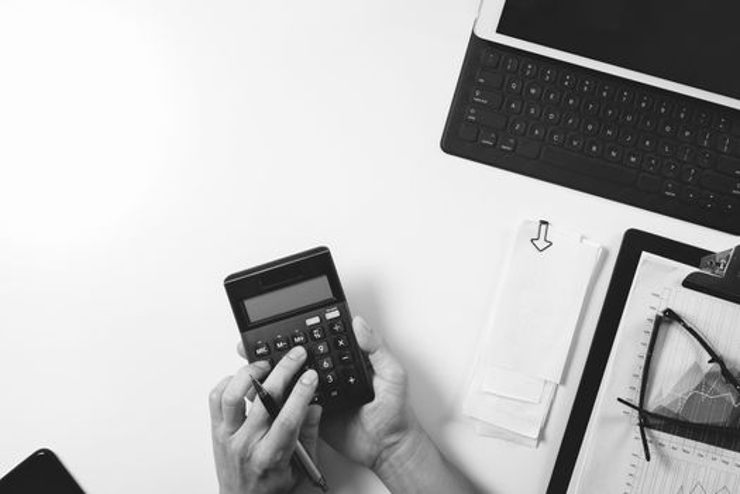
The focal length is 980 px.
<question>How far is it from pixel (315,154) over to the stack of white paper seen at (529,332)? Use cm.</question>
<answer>It's about 25 centimetres.</answer>
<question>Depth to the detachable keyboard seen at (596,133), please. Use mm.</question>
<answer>About 888 millimetres.</answer>
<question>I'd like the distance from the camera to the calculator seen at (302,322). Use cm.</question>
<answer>The depth is 87 centimetres.</answer>
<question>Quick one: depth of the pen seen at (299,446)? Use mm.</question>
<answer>That's 849 millimetres.</answer>
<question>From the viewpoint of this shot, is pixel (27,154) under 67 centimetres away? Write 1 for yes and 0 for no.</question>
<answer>0</answer>
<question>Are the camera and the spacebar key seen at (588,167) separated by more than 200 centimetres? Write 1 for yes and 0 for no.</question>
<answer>0</answer>
